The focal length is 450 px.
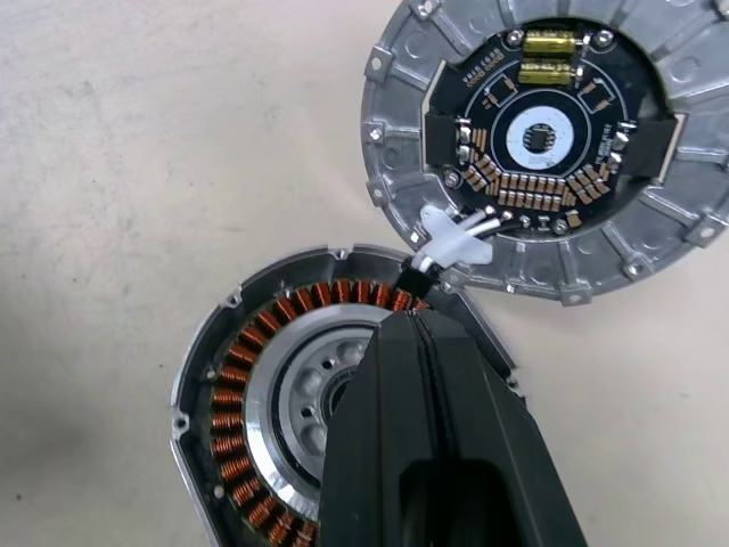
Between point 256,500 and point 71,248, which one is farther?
point 71,248

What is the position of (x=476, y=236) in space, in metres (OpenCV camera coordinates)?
(0.033, -0.011, 0.128)

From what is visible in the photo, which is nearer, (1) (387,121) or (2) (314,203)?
(1) (387,121)

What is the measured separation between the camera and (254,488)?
4.35 inches

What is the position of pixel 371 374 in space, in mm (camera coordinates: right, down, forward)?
(2, 16, 73)

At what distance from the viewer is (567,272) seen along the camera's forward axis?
12.5 centimetres

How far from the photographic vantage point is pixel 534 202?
12.2 centimetres

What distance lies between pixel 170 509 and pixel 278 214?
0.10 metres

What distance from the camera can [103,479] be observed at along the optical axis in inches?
4.89

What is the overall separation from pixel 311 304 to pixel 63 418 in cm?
7.9

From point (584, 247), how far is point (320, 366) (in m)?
0.08

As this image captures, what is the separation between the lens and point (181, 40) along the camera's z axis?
198 millimetres

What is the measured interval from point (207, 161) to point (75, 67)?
7.2 centimetres

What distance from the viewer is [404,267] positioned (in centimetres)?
14.0

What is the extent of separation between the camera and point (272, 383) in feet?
0.40

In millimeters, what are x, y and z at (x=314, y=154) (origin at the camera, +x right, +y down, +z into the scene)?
(-19, -49, 184)

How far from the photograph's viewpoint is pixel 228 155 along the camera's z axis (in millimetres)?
177

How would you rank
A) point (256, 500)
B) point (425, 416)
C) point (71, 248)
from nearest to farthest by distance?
point (425, 416)
point (256, 500)
point (71, 248)

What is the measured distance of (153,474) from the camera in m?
0.13

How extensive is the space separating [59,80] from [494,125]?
0.566 ft

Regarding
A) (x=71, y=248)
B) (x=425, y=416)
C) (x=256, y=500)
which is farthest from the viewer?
(x=71, y=248)

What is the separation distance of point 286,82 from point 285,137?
3.1 cm

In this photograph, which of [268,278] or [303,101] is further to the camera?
[303,101]
